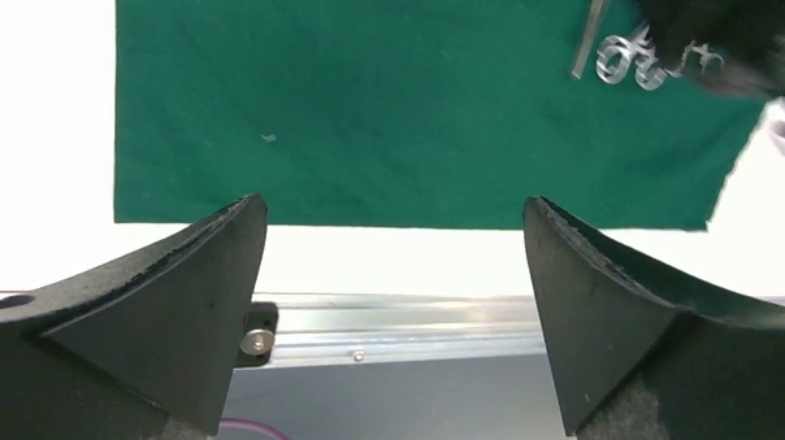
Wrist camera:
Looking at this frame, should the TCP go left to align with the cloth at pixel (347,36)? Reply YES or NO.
YES

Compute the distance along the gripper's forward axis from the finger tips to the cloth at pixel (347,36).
207 mm forward.

